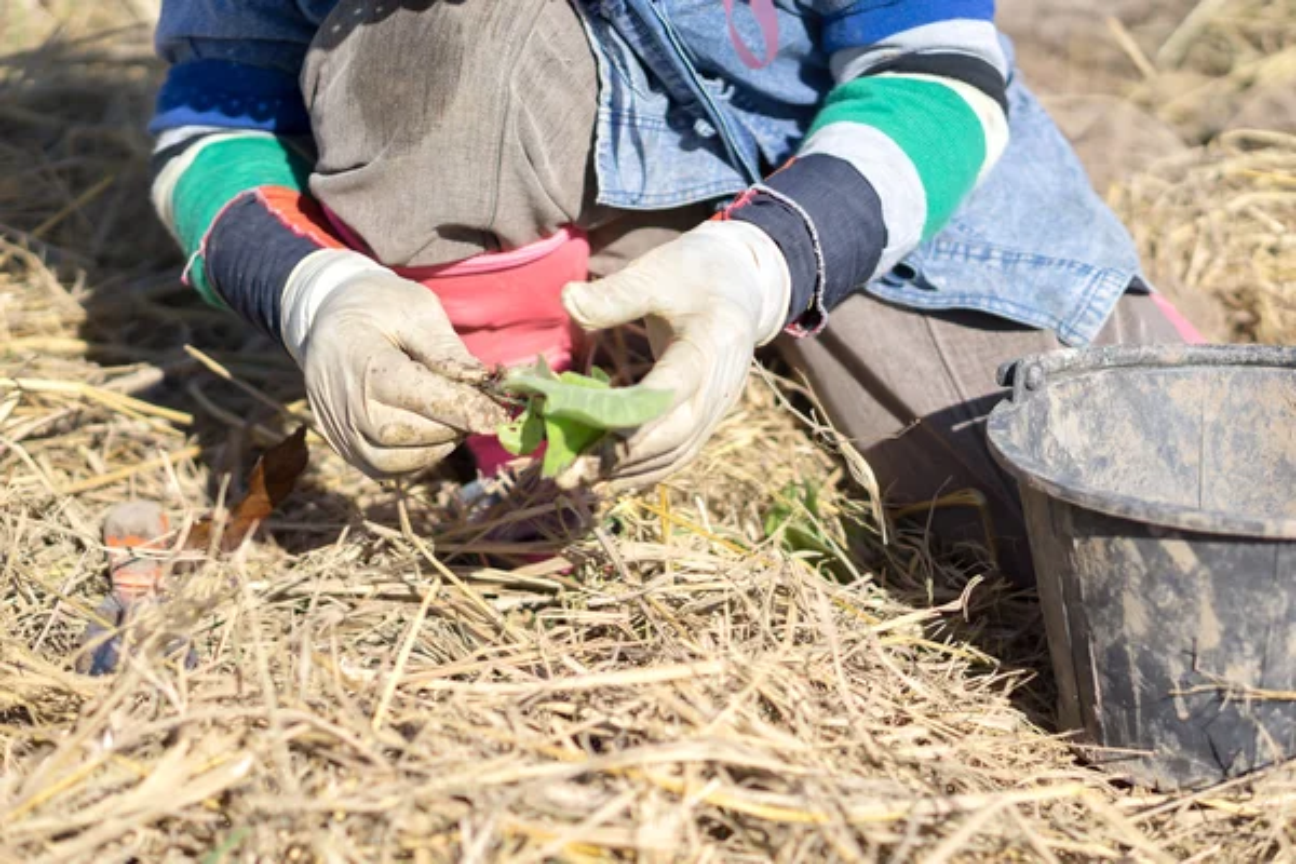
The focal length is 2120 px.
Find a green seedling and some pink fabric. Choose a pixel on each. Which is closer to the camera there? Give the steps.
Green seedling: at (571, 413), depth ≈ 121.8 cm
Pink fabric: at (506, 309), depth ≈ 153.7 cm
Depths: 121.8 < 153.7
Closer to the camera: green seedling
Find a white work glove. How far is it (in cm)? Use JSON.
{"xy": [690, 333], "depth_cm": 127.8}
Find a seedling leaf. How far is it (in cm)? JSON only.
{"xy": [590, 398], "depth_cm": 121.0}
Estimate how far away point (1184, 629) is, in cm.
122.8
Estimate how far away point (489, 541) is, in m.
1.497
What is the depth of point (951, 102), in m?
1.476
